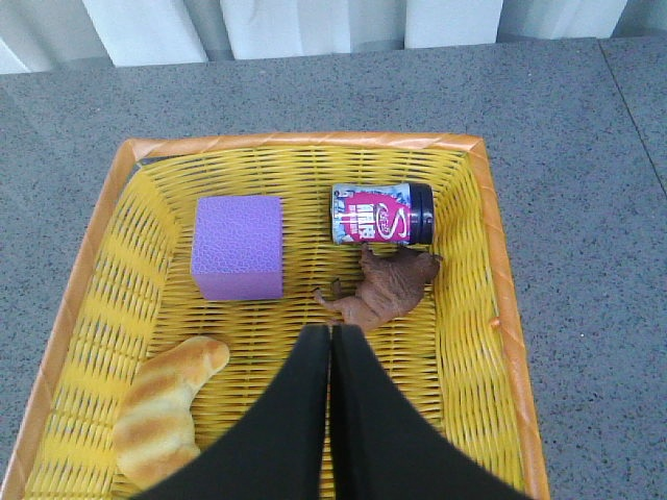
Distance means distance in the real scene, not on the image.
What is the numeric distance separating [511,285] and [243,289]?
186 mm

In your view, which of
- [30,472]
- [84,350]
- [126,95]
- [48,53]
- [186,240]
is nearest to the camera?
[30,472]

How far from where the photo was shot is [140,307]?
38.2cm

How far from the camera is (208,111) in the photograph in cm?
51.3

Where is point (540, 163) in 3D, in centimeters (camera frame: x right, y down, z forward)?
(18.9, -6.7, 46.4)

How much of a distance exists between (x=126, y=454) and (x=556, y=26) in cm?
54.4

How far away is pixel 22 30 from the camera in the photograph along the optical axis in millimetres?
534

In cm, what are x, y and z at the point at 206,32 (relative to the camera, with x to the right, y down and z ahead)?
(-12.9, -21.5, 54.2)

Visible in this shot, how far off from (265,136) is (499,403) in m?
0.254

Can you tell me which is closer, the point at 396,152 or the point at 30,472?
the point at 30,472

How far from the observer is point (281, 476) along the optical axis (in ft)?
0.196

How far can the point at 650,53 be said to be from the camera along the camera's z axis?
1.728 feet

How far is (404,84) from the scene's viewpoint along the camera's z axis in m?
0.521

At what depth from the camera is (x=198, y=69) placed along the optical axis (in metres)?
0.542

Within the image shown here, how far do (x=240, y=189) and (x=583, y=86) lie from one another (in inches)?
13.78

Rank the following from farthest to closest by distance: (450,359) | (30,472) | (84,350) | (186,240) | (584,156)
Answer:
(584,156)
(186,240)
(450,359)
(84,350)
(30,472)

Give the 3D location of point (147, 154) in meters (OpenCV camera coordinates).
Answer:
(-0.143, -0.065, 0.405)

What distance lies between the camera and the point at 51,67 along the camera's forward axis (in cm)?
56.9

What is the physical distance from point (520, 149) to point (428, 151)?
118 mm

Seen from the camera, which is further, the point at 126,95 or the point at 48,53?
the point at 48,53

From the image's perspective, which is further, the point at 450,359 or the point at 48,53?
the point at 48,53

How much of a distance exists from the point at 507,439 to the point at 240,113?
14.70 inches

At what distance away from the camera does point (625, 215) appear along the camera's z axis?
1.422ft
